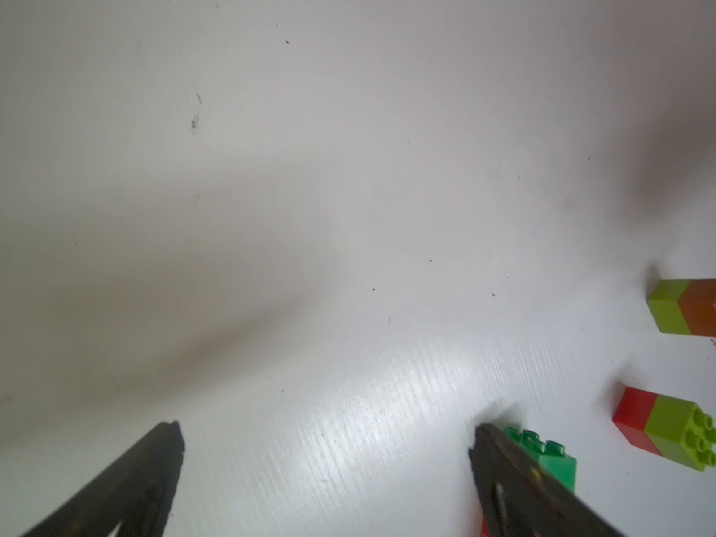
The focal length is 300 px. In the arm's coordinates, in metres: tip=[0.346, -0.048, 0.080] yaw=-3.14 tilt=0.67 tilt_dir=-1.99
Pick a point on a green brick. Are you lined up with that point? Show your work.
Green brick: at (665, 298)
Going straight down, the gripper lands at: (287, 387)
Error right in the image ≈ 0.312 m
Error up in the image ≈ 0.046 m
Image right, in the arm's axes = (cos(yaw), sin(yaw)) = (cos(-3.14), sin(-3.14)) = (-1.000, -0.002)
Image up, in the arm's axes = (-sin(yaw), cos(yaw)) = (0.002, -1.000)
Move = error right * image right + error up * image up = 0.312 * (-1.000, -0.002) + 0.046 * (0.002, -1.000) = (-0.312, -0.047) m
New position = tip + move = (0.346, -0.048) + (-0.312, -0.047) = (0.034, -0.095) m
Distance to move = sqrt((-0.312)^2 + (-0.047)^2) = 0.316 m
Lined up (within 0.02 m)? 0.316 >= 0.02, so no
